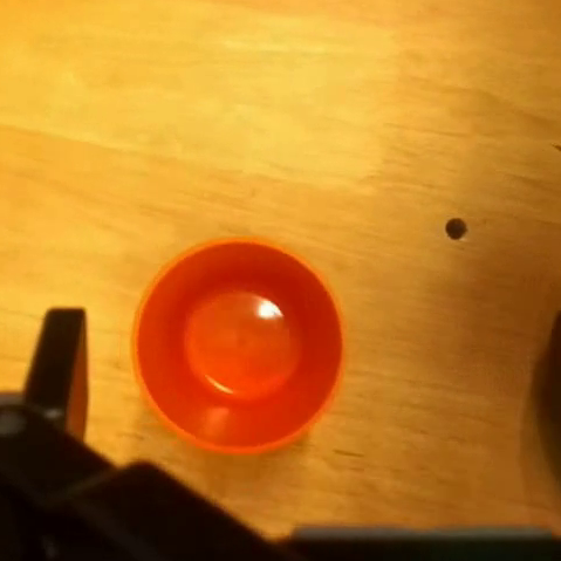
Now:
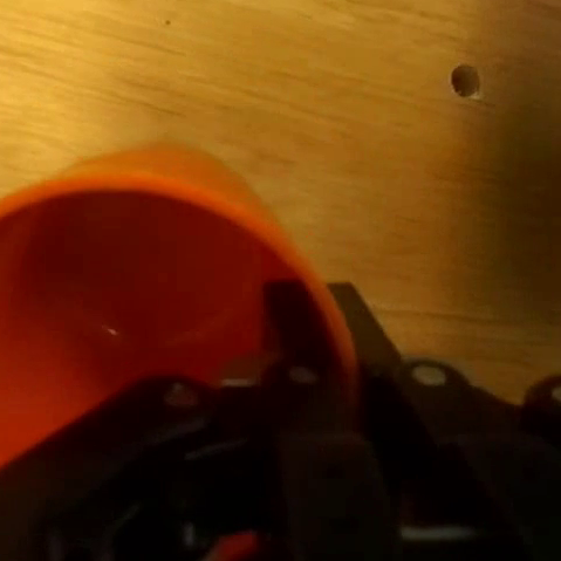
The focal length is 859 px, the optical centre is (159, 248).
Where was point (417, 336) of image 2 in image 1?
[407, 394]
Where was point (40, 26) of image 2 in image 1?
[179, 196]
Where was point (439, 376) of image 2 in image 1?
on the gripper
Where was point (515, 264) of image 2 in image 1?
[484, 353]
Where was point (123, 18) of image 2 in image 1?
[227, 191]
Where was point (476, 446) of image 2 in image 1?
on the gripper
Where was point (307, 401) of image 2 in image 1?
on the gripper
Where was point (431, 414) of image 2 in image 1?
on the gripper
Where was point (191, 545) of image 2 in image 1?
on the gripper
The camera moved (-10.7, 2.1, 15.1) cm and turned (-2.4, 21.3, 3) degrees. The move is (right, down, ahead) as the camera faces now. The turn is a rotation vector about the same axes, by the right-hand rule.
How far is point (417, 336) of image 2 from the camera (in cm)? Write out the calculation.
Match in image 1: (407, 394)
Lens distortion: small
With the camera's turn undone = (407, 394) rotated by (2.4, -21.3, -3) degrees = (87, 348)
Shift in x = 87 - 417 = -330 px
Pixels from centre = 87 - 159 = -72 px
Depth = (focal length * move right - pixels from centre * move ahead) / shift = (859 * (-10.7) - (-72) * 15.1) / (-330) = (-9191.3 - (-1087.2)) / (-330) = -8104.1 / (-330) = 24.6 cm
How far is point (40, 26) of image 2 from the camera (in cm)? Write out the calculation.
Match in image 1: (179, 196)
Lens distortion: small
With the camera's turn undone = (179, 196) rotated by (2.4, -21.3, -3) degrees = (-158, 163)
Shift in x = -158 - 40 = -198 px
Pixels from centre = -158 - 159 = -317 px
Depth = (focal length * move right - pixels from centre * move ahead) / shift = (859 * (-10.7) - (-317) * 15.1) / (-198) = (-9191.3 - (-4786.7)) / (-198) = -4404.6 / (-198) = 22.2 cm
